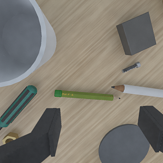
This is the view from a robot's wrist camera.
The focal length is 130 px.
side shift to align with the nut (cm) = 12.5 left
wrist image vertical delta from the gripper axis to the coaster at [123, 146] (cm) = 13.7 down
the nut distance along gripper axis (cm) = 8.1
required lateral move for the mug = left
gripper nearer the bolt vs the pencil at [85, 95] = pencil
